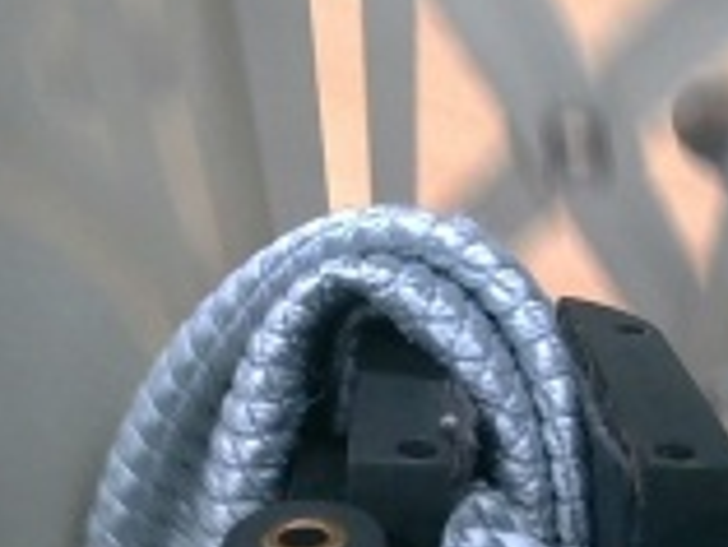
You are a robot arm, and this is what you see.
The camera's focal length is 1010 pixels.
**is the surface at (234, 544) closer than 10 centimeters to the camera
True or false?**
true

